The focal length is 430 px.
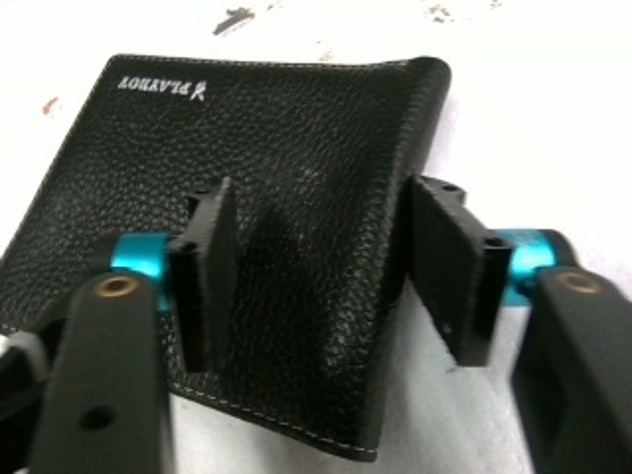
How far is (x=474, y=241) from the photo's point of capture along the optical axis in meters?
0.072

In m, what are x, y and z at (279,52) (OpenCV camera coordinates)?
(-0.013, -0.063, 0.146)

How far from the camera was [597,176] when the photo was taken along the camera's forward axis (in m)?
0.107

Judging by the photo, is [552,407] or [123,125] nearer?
[552,407]

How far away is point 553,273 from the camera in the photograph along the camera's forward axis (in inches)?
2.78

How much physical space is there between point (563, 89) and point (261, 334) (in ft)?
0.333

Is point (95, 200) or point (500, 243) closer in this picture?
point (500, 243)

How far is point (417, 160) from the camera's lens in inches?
4.17

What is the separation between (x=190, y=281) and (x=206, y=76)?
8.1cm

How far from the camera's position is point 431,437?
0.303 ft

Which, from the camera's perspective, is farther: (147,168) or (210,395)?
(147,168)

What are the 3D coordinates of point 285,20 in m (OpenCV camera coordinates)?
(-0.011, -0.077, 0.152)

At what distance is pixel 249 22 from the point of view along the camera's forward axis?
0.509 feet

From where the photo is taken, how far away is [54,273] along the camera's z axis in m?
0.109

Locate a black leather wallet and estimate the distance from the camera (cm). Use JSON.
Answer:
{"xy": [265, 139], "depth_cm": 11.4}

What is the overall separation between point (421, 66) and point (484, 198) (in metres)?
0.038

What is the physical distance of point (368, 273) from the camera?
3.67 inches

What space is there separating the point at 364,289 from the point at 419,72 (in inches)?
2.33
